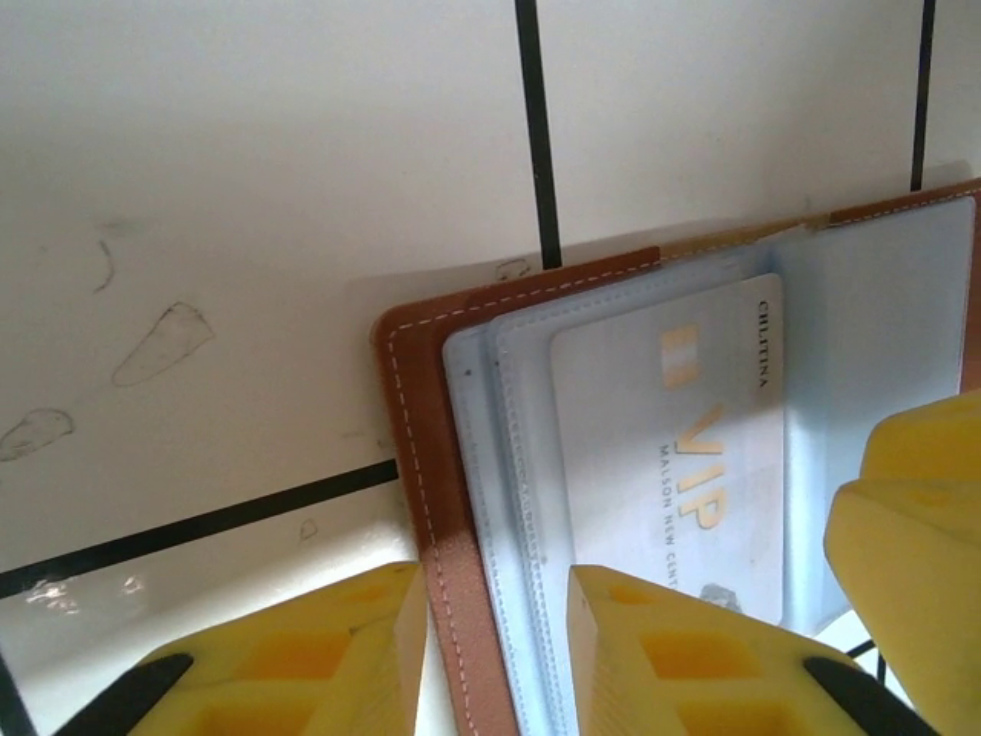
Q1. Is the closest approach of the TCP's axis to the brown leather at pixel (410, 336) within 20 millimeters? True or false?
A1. False

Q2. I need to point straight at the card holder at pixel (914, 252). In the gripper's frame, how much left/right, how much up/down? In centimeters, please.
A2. Right 9.3 centimeters, up 3.7 centimeters

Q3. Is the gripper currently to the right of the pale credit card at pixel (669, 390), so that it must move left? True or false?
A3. False

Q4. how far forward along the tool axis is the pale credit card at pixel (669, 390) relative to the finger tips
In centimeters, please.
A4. 3.0 centimeters

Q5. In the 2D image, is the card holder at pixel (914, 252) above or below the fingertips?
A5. Above

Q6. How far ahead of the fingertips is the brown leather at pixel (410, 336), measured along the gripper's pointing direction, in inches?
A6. 0.8 inches

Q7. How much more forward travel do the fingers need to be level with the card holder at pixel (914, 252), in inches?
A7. 2.5 inches

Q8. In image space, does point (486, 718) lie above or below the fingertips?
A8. Below

